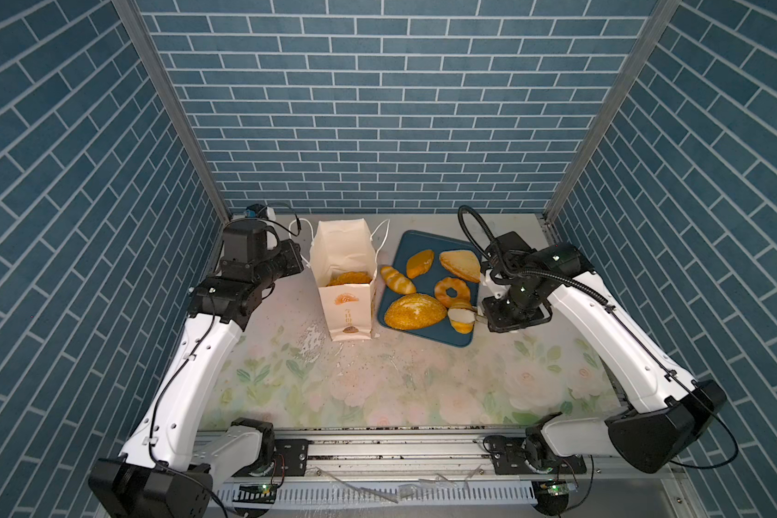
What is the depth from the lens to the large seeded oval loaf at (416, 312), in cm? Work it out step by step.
Opposite edges: (416, 294), (416, 329)
True size ≈ 9.6 cm
Apparent size = 329 − 294 = 35 px
Focal length ≈ 340 px
Distance from the camera = focal length × true size ÷ apparent size = 340 × 9.6 ÷ 35 = 93.3 cm
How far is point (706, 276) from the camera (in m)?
0.681
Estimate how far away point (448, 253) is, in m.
1.076
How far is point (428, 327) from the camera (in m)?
0.939
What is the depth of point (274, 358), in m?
0.904
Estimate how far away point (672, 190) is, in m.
0.770
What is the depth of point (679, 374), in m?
0.416
